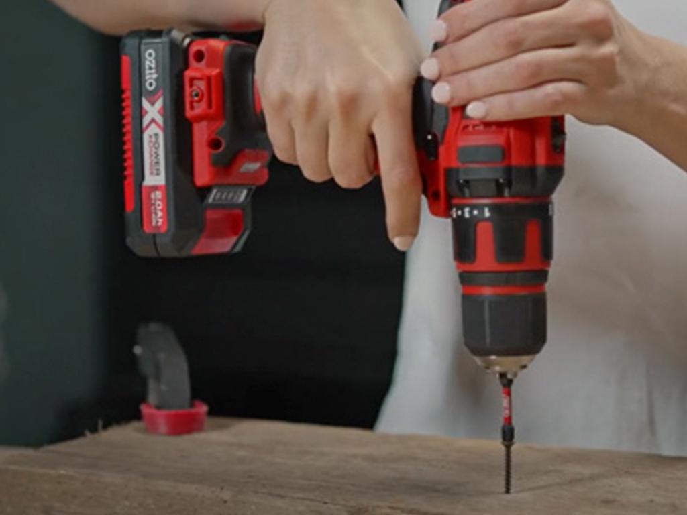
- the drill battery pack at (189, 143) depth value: 0.995m
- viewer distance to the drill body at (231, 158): 0.991m
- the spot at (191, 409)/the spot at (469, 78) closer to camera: the spot at (469, 78)
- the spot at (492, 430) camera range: 1.120m
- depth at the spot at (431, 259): 1.115m
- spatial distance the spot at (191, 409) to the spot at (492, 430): 0.173m
